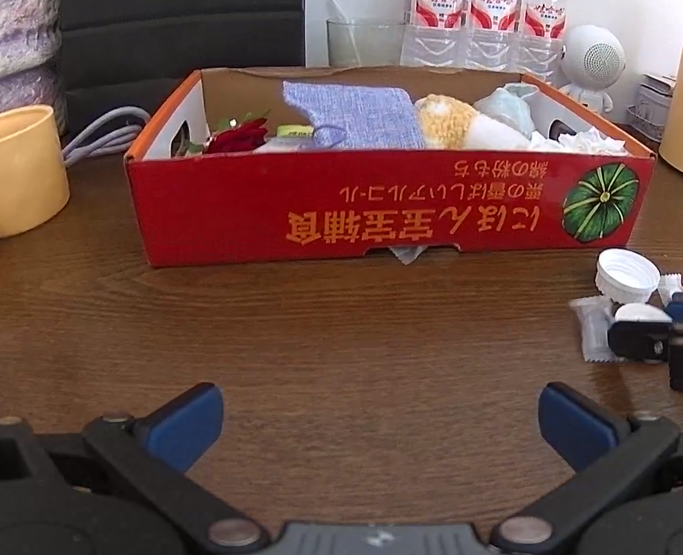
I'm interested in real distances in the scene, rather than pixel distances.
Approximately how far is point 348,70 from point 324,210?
0.731 ft

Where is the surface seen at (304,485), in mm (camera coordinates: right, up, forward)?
(-15, -78, 176)

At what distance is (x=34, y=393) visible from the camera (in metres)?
0.205

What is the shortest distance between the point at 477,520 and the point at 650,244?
0.268m

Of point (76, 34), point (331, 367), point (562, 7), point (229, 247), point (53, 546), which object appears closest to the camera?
point (53, 546)

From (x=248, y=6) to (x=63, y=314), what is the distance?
321 millimetres

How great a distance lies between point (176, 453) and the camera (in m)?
0.111

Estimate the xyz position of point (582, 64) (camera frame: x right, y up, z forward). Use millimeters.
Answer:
(275, 248, 490)

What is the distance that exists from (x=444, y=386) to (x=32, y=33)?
52.8cm

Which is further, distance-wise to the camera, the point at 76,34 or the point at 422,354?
the point at 76,34

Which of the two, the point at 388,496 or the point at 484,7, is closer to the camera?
the point at 388,496

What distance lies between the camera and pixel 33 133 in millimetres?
306

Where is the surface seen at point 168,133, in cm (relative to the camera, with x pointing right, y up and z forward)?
(-12.2, 9.9, 32.4)

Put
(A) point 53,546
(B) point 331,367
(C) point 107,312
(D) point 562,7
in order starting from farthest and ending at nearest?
(D) point 562,7, (C) point 107,312, (B) point 331,367, (A) point 53,546

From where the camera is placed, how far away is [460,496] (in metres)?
0.170

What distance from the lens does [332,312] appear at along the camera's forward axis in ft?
0.852

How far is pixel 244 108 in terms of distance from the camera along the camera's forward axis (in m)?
0.438

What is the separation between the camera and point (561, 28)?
0.478m

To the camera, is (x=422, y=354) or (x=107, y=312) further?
(x=107, y=312)

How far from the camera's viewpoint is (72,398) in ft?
0.673

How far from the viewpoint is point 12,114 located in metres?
0.348

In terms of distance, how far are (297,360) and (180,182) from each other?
0.115 meters

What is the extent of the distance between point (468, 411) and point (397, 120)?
0.732 feet
